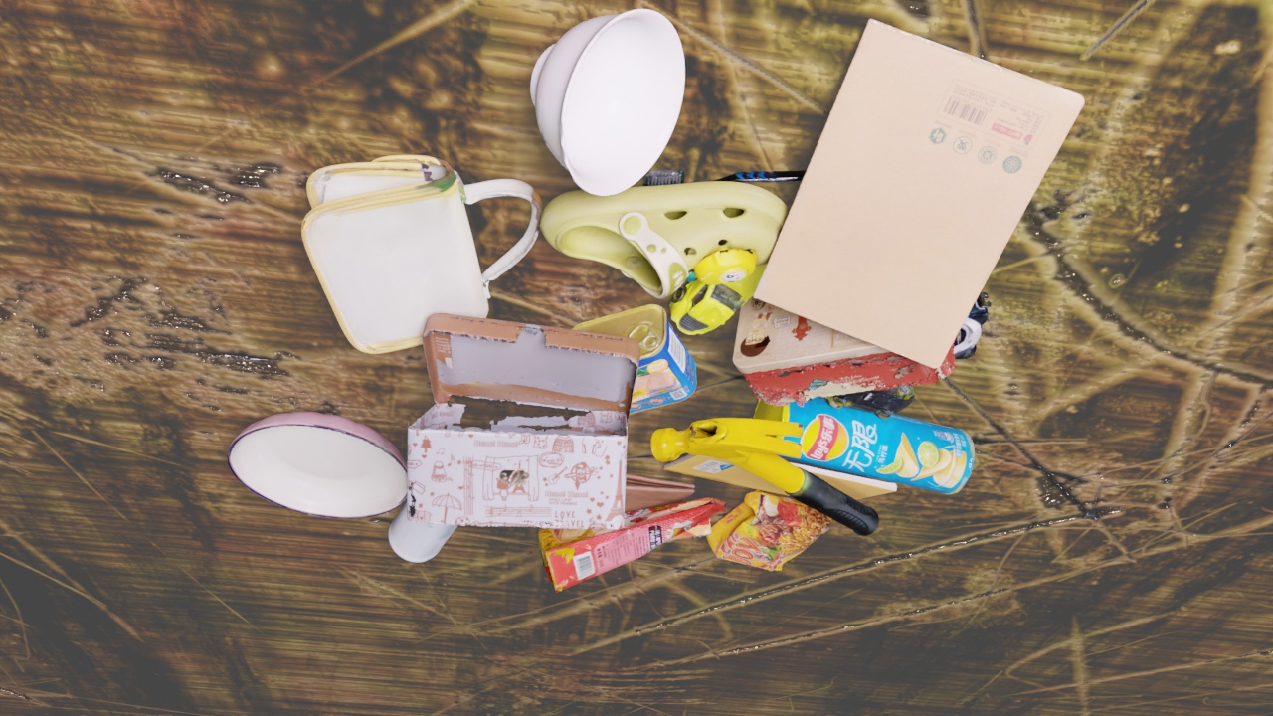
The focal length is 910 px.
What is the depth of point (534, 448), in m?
0.693
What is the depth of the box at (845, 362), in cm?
75.6
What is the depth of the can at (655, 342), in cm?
83.0
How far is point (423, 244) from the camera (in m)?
0.698
